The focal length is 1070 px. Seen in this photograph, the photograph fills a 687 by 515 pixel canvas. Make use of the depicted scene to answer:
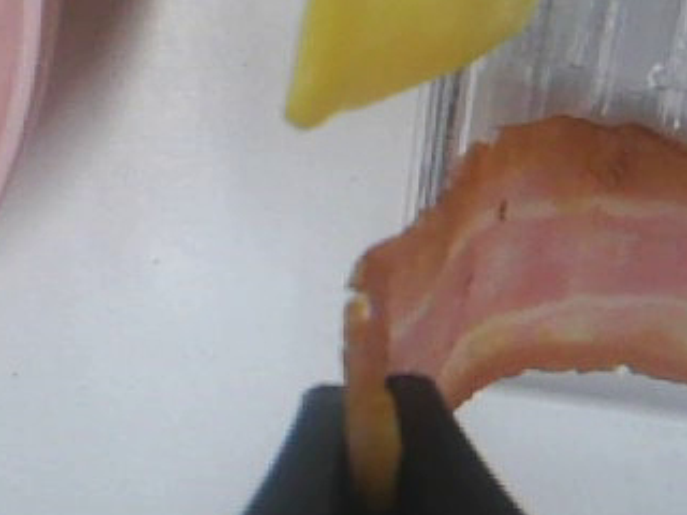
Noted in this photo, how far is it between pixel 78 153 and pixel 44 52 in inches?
1.57

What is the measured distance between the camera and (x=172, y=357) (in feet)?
0.697

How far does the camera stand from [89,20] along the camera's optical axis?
181mm

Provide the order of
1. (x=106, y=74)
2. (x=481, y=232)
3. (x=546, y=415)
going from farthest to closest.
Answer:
1. (x=546, y=415)
2. (x=106, y=74)
3. (x=481, y=232)

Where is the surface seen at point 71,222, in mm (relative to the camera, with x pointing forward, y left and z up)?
(201, 51, 7)

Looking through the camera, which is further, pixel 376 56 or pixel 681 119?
pixel 681 119

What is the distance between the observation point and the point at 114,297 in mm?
207

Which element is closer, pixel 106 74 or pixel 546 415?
pixel 106 74

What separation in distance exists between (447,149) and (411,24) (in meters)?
0.083

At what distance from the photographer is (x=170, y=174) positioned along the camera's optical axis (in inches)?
7.62

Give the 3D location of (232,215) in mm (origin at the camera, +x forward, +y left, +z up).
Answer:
(196, 20, 8)

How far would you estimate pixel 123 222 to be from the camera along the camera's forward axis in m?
0.199

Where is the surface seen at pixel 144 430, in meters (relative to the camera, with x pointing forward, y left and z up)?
(0.222, 0.040, -0.035)

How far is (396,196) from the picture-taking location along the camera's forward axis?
0.190 metres

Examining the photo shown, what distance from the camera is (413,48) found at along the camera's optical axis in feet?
0.343

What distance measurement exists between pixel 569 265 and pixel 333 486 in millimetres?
90

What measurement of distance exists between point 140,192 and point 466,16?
0.101 meters

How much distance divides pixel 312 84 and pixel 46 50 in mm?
71

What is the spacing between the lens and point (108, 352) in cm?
21.4

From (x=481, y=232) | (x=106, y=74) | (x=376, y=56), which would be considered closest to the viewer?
(x=376, y=56)

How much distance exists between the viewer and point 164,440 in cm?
22.2

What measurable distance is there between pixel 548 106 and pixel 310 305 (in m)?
0.059

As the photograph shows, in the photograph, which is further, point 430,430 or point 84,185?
point 84,185
